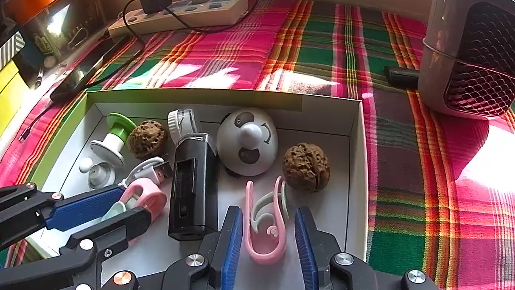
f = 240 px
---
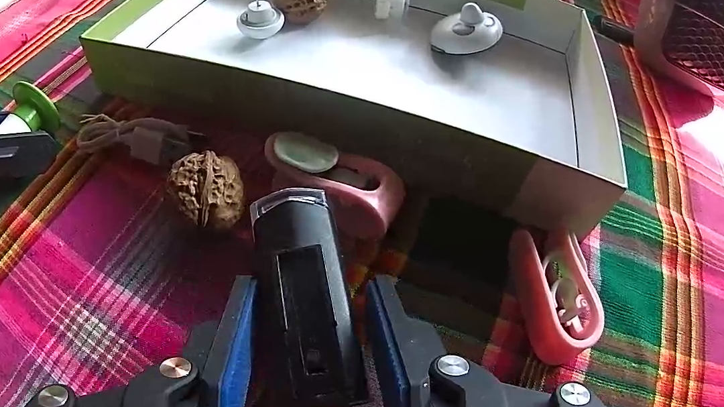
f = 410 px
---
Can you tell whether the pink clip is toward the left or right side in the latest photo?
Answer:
right
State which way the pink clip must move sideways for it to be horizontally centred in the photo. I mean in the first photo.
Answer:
right
